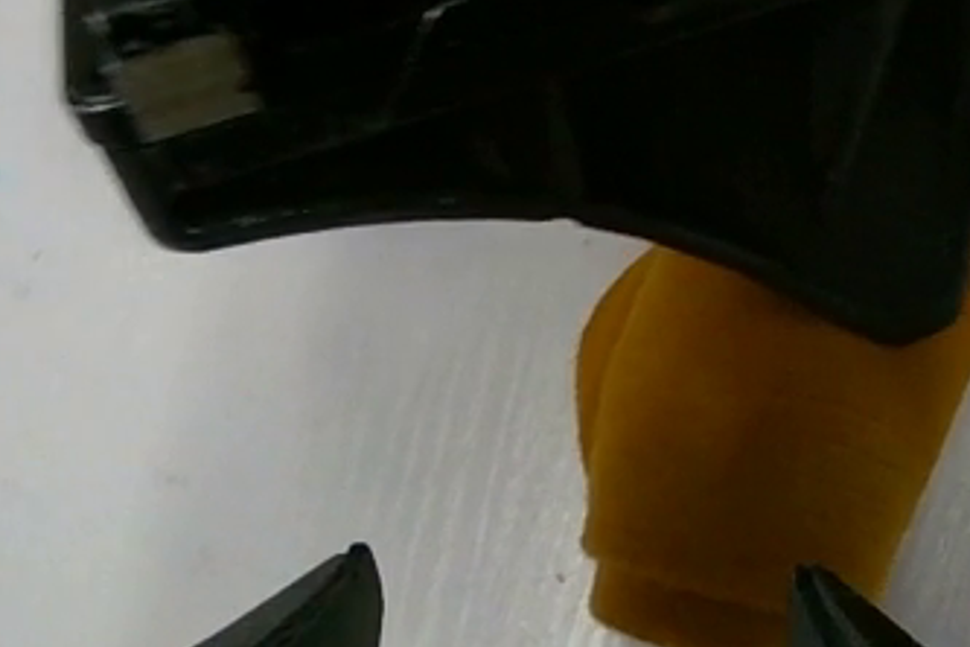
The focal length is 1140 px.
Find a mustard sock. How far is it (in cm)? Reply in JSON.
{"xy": [755, 441], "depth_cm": 17.1}
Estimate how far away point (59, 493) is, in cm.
25.3
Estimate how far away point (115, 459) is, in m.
0.25
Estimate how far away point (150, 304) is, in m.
0.24
